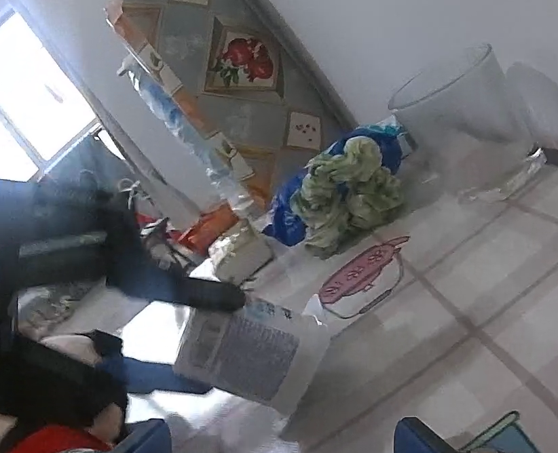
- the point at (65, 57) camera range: 243.5 cm
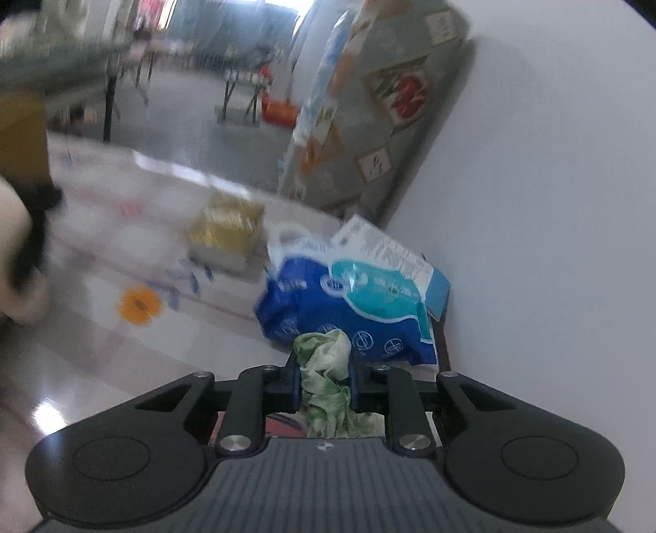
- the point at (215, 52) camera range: 289.4 cm
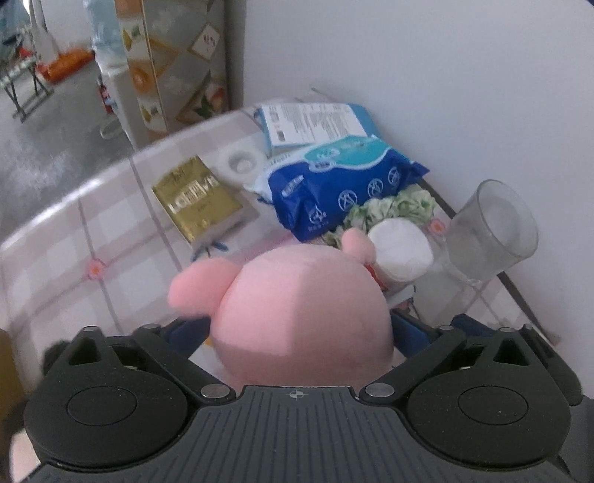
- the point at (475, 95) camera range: 19.6 cm
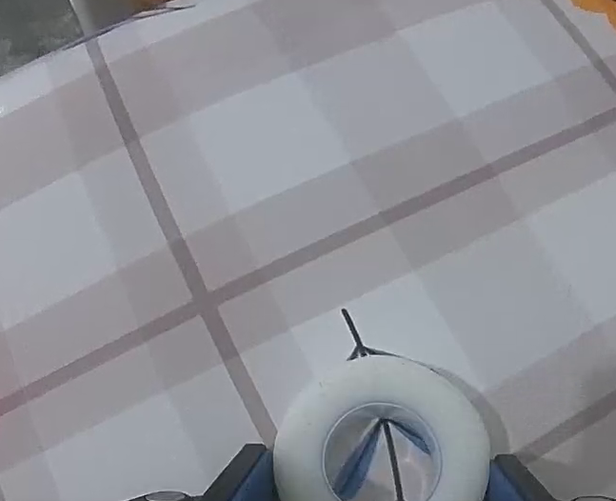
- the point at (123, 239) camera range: 19.4 cm
